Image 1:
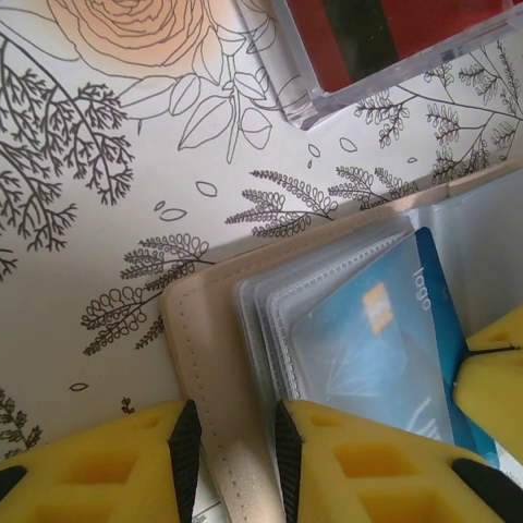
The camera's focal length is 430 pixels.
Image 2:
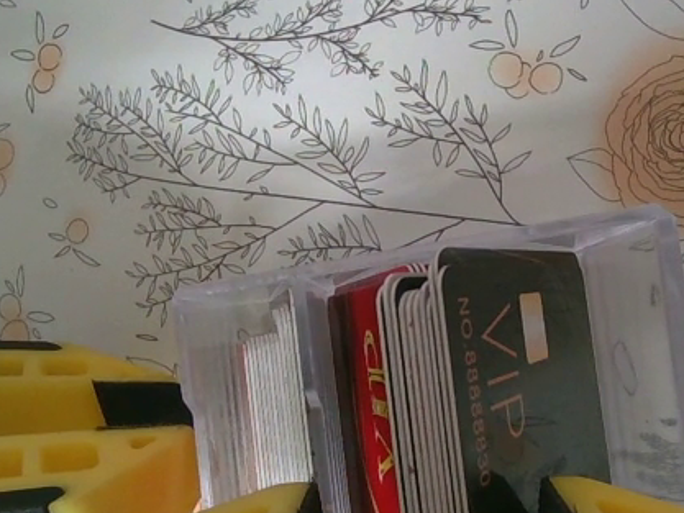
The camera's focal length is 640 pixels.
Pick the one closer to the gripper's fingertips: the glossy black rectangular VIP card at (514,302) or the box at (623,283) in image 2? glossy black rectangular VIP card
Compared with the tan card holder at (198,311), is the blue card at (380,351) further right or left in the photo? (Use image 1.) right
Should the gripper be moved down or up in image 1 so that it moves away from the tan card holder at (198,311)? down
